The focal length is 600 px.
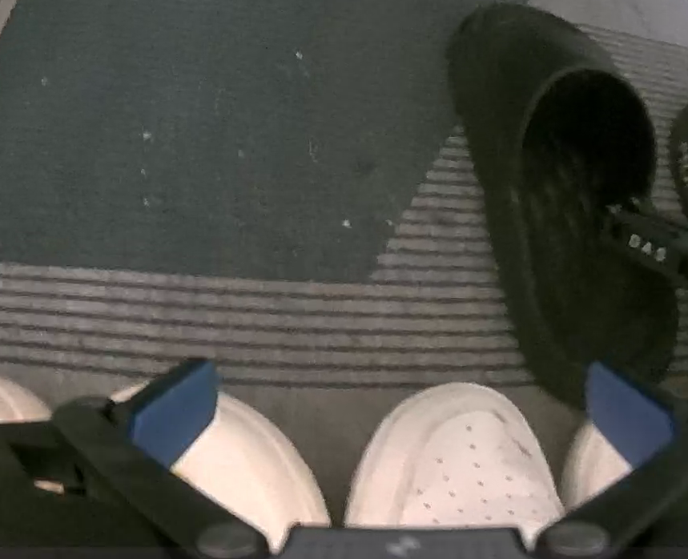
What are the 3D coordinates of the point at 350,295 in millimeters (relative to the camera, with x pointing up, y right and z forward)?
(-9, 3, 328)

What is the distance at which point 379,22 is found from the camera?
41.6 centimetres

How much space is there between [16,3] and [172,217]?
10.45 inches

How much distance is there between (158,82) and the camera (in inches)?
14.91

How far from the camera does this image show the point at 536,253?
12.90 inches

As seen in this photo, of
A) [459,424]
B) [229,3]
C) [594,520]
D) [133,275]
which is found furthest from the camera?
[229,3]

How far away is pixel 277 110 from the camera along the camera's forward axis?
0.38 m

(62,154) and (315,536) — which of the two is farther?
(62,154)

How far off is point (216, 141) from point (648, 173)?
0.876 feet

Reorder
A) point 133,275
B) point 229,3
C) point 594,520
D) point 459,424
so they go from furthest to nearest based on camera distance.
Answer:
point 229,3
point 133,275
point 459,424
point 594,520

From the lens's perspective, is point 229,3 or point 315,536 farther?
point 229,3

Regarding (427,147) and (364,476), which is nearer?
(364,476)

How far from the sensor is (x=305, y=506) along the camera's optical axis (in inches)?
9.27

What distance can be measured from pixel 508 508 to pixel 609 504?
18.2 cm

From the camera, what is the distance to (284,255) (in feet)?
1.10

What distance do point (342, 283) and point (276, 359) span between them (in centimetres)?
5.6

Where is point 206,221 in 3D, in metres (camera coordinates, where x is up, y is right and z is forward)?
(0.033, -0.080, 0.340)

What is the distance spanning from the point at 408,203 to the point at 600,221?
4.66 inches

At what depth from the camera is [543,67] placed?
320mm

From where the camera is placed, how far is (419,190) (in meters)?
0.36

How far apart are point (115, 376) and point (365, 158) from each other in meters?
0.20

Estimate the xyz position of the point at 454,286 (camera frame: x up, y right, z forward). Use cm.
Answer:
(-0.4, 6.2, 33.5)

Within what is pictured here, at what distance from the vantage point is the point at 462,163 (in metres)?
0.37
